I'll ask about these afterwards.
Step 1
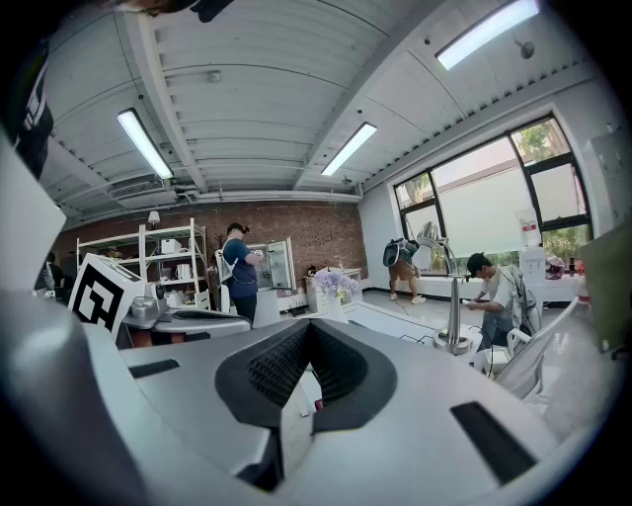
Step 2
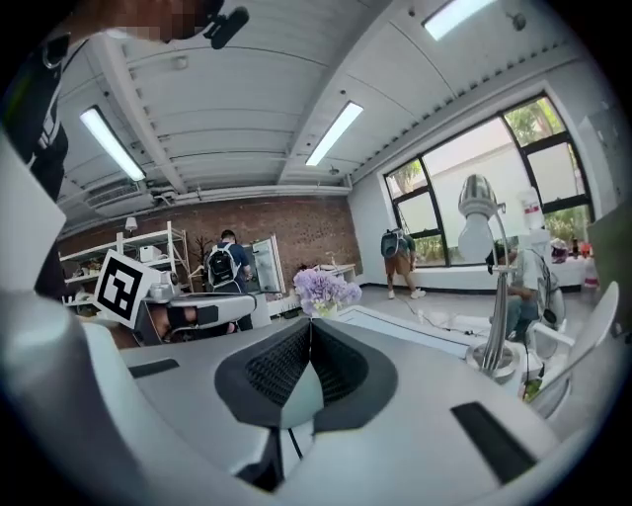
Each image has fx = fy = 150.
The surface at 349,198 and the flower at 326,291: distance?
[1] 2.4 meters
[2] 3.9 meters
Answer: 2
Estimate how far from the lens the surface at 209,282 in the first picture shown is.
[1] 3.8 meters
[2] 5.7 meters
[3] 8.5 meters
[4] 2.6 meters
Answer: 4
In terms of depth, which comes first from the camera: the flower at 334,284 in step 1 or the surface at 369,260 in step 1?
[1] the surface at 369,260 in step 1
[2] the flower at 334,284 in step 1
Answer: 2
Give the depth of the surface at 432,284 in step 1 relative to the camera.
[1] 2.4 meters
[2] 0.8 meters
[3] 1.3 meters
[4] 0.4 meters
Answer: 1
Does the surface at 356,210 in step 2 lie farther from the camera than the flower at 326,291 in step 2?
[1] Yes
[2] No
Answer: 1
